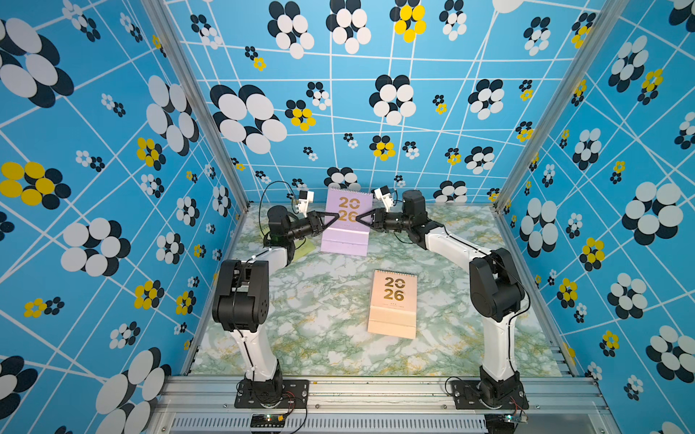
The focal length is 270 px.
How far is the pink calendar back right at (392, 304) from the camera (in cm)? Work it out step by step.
Edges: (391, 336), (393, 271)
Physical size ≈ 21.3 cm
Size in the image = sqrt((393 - 391)^2 + (336 - 271)^2) = 65 px
Depth = focal length * physical size / size in the image = 270 * 21.3 / 65 = 88.5 cm
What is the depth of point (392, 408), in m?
0.751
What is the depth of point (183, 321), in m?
0.849
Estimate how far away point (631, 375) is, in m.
0.672
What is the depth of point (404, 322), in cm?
85.0
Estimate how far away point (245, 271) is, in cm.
56.4
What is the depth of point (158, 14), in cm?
69.7
